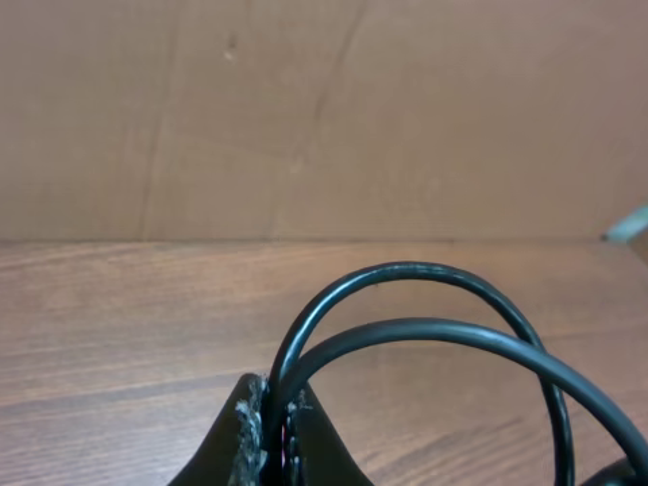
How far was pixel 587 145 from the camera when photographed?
1.991 ft

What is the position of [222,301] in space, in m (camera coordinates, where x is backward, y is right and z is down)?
(-0.450, -0.107, 0.061)

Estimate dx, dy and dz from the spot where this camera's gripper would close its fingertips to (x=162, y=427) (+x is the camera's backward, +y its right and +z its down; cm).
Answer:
(-25.4, -12.3, 11.8)

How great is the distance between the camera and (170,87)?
344mm

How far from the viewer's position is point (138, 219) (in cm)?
43.8

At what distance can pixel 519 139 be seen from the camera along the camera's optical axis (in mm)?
550

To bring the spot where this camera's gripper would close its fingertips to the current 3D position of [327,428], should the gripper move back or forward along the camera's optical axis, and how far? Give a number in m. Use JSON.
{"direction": "back", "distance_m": 0.025}

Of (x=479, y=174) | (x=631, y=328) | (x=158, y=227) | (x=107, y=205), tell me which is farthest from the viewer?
(x=631, y=328)

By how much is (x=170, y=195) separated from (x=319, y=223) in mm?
190

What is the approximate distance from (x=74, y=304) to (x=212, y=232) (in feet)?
0.536

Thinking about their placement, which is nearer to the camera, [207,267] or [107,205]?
[107,205]

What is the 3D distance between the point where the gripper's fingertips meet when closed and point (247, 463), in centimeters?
3.5

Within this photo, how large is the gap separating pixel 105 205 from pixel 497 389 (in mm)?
471

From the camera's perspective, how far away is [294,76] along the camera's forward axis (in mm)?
378

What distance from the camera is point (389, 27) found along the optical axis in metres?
0.375

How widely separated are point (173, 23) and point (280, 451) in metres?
0.320

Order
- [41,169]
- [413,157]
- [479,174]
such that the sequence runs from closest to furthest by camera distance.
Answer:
1. [41,169]
2. [413,157]
3. [479,174]

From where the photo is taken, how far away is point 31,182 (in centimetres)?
36.2

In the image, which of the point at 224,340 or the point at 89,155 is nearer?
the point at 89,155

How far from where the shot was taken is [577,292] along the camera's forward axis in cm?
71.6

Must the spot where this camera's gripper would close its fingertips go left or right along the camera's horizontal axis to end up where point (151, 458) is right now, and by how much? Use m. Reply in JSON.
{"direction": "left", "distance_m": 0.125}

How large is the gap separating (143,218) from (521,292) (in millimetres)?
528

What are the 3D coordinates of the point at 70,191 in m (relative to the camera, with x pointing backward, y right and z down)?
(-0.383, -0.234, -0.048)

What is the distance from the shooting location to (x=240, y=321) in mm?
444

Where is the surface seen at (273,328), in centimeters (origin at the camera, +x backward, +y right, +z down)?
(-45.4, -5.4, 8.9)

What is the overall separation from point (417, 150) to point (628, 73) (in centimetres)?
24.8

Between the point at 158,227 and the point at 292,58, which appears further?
the point at 158,227
